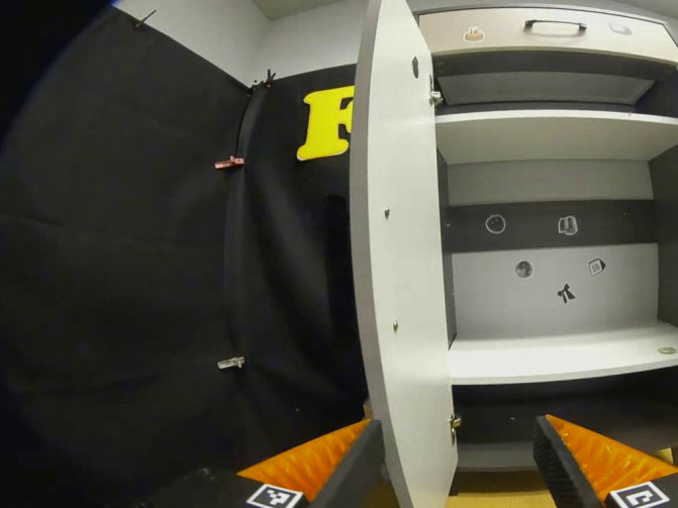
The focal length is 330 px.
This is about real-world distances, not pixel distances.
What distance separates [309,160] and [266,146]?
0.664ft

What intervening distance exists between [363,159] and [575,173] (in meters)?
0.626

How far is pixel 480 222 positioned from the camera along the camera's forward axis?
67.3 centimetres

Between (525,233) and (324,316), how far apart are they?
0.686 m

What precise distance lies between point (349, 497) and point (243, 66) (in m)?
1.765

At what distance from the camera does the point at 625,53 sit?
293 millimetres

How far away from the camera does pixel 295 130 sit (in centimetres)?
115.2

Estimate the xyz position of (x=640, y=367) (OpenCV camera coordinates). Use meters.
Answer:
(0.417, 0.193, 0.286)

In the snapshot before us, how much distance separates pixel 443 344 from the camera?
1.331 feet

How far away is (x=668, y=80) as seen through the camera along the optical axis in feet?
0.925

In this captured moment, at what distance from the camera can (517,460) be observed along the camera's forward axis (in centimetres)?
36.9

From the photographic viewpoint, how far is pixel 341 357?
1.037 metres

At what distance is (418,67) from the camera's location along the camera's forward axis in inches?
14.94

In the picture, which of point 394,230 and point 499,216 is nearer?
point 394,230

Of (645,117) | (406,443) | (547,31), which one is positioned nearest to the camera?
(406,443)

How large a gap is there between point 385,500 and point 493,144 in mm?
836

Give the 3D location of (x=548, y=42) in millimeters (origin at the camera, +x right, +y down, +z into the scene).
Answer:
(311, -444, 367)

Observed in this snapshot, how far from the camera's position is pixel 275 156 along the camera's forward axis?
3.796 feet

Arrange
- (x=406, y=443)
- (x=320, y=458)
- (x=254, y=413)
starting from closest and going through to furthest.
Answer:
(x=320, y=458)
(x=406, y=443)
(x=254, y=413)

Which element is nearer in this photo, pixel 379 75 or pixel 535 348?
pixel 379 75

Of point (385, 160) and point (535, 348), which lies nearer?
point (385, 160)

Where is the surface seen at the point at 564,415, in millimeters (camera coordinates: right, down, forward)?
(418, 378, 451)

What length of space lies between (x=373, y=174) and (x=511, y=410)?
0.628 metres
